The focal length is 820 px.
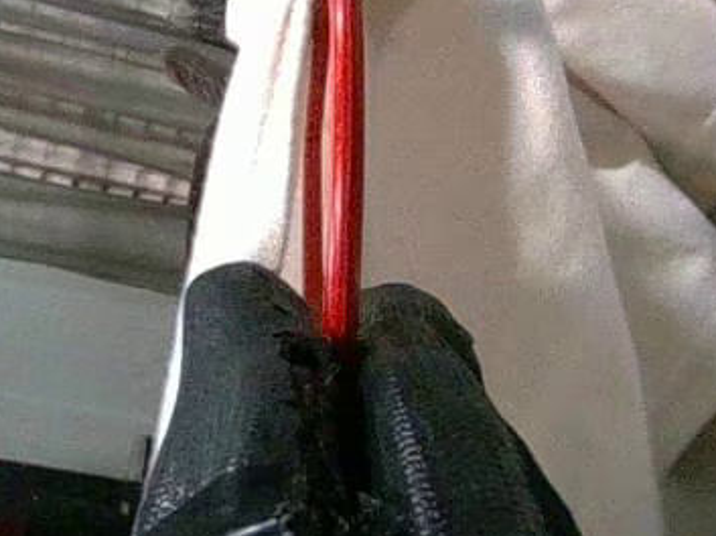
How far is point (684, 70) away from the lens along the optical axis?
0.200 meters

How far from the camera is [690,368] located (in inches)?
8.38

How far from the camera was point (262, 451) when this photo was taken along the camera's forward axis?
0.062m

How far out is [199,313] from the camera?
0.082 m

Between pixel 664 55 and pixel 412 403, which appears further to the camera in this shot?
pixel 664 55

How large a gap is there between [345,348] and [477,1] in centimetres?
8.4

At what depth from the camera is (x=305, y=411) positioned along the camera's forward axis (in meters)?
0.067

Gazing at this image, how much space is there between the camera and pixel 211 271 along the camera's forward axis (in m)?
0.090

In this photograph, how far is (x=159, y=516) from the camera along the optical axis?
6.2 centimetres

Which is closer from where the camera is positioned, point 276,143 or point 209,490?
point 209,490

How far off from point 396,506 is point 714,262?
173mm

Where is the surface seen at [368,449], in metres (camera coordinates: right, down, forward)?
(0.001, 0.016, 0.071)

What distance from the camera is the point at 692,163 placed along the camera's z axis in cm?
21.1

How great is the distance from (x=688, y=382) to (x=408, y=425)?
6.42 inches

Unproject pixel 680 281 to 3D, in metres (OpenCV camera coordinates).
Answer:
(0.080, 0.003, 0.216)

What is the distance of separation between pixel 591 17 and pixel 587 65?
13 millimetres

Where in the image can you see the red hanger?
[339, 98]

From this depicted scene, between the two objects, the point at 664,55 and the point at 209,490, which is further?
the point at 664,55
